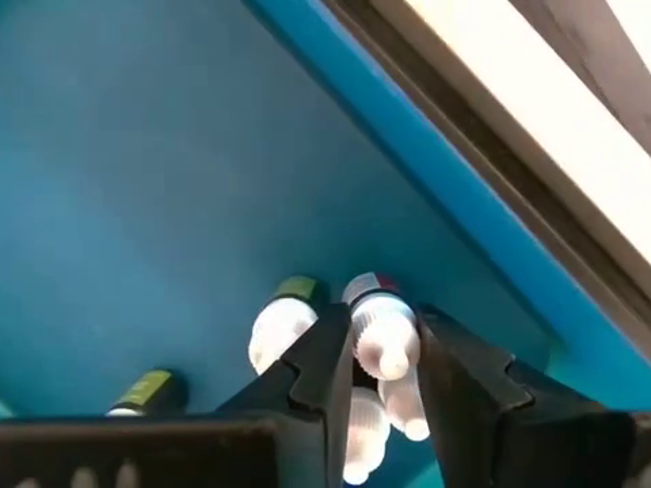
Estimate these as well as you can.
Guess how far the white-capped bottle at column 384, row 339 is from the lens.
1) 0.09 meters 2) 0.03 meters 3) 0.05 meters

1

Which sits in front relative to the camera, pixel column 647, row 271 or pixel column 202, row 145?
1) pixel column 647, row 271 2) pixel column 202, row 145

1

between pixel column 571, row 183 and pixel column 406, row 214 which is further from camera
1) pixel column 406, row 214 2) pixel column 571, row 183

1

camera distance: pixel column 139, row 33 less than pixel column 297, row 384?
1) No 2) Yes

1

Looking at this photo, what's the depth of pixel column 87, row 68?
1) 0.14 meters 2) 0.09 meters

1

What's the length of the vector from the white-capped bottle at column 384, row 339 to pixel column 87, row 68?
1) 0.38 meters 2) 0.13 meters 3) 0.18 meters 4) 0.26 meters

2

